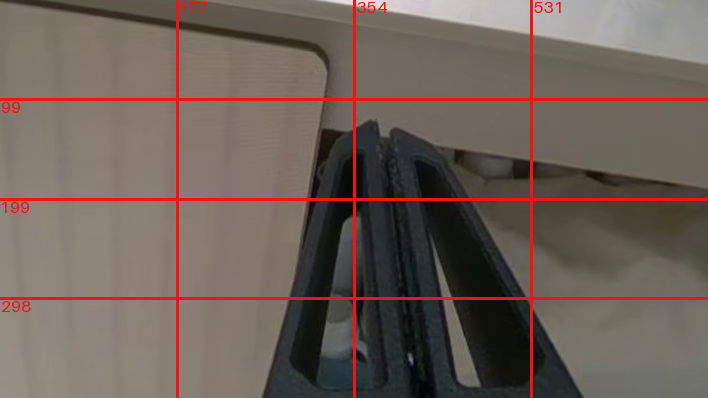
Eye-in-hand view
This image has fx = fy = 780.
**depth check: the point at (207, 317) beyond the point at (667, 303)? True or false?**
false

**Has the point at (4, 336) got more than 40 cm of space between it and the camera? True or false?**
true

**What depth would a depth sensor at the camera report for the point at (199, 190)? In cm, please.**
63.4 cm

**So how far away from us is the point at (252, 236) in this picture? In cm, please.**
66.0 cm

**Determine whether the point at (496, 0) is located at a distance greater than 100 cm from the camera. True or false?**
false

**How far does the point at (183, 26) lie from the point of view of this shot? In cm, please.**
55.7 cm

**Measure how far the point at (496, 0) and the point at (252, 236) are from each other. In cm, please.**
27.3 cm

